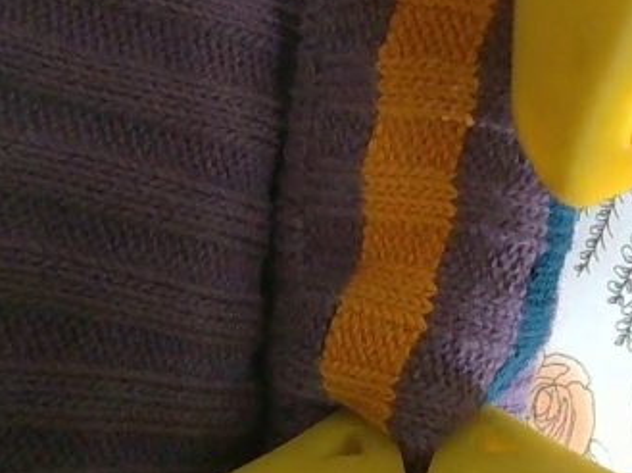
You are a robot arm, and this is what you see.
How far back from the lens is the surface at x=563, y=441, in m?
0.143
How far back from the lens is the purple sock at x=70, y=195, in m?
0.081
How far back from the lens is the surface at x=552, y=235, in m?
0.081
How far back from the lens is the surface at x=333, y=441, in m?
0.081
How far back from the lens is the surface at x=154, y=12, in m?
0.083
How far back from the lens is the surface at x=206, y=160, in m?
0.085
